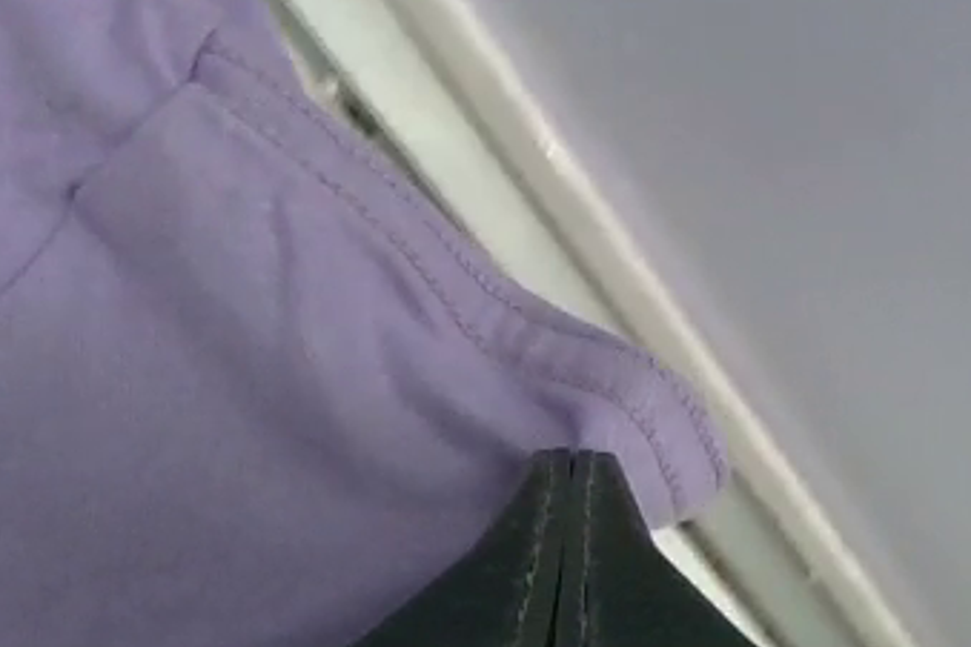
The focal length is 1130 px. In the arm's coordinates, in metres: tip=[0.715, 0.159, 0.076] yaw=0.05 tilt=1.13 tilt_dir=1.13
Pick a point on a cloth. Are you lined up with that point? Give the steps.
Cloth: pixel (101, 367)
Where the gripper would land if lowered vertically: (401, 465)
Gap right in the image: about -0.041 m
Gap up in the image: about 0.015 m
Image right, in the arm's axes = (cos(yaw), sin(yaw)) = (cos(0.05), sin(0.05)) = (0.999, 0.050)
Image up, in the arm's axes = (-sin(yaw), cos(yaw)) = (-0.050, 0.999)
Move = gap right * image right + gap up * image up = -0.041 * (0.999, 0.050) + 0.015 * (-0.050, 0.999) = (-0.042, 0.013) m
Target = tip + move = (0.715, 0.159) + (-0.042, 0.013) = (0.673, 0.172) m
Distance to move = sqrt((-0.042)^2 + 0.013^2) = 0.044 m
Lined up (within 0.02 m)? 0.044 >= 0.02, so no
